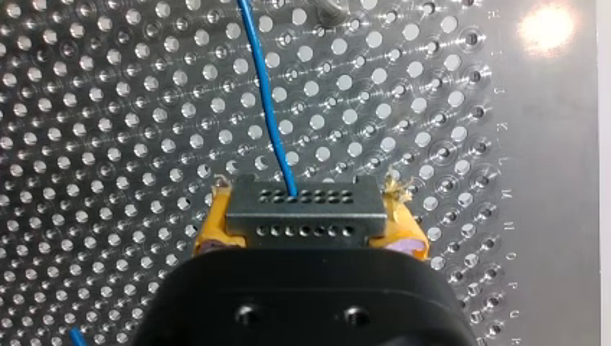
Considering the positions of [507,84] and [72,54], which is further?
[72,54]

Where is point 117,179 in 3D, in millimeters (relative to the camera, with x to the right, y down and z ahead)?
(-129, 1, 299)

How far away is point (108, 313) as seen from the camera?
0.333 m

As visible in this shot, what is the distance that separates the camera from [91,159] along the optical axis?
29.8 cm

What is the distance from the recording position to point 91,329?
340mm

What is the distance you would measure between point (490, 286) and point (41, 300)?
13.13 inches

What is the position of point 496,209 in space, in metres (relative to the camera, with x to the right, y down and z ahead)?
(0.115, 0.019, 0.259)

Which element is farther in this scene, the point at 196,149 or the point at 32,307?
the point at 32,307

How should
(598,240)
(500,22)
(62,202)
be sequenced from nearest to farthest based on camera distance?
(500,22), (598,240), (62,202)

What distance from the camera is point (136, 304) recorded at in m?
0.326

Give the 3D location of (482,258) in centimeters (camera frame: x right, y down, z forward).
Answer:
(11.1, 5.0, 26.9)

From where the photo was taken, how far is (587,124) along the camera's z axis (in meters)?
0.238

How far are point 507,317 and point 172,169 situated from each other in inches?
9.41

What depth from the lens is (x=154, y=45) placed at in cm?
26.8

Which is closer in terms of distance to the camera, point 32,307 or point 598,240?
point 598,240

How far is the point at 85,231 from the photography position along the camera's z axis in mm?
315

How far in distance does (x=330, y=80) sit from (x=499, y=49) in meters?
0.093

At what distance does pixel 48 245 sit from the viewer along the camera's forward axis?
0.325 metres

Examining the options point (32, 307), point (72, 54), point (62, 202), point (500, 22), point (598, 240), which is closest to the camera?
point (500, 22)

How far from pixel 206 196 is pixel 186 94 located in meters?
0.068

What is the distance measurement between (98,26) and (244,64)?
9.6cm

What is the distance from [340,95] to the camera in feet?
0.842

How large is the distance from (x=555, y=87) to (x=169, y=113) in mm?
228
